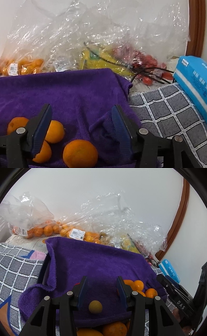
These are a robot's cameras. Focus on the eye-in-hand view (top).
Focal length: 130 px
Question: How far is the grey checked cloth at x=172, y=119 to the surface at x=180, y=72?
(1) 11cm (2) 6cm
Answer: (1) 11cm

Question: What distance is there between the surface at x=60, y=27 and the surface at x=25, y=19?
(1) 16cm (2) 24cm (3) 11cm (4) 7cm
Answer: (3) 11cm

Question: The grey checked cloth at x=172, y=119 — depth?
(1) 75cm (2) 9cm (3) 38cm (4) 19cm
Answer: (4) 19cm

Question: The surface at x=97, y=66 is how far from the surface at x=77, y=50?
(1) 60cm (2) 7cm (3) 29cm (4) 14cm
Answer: (2) 7cm

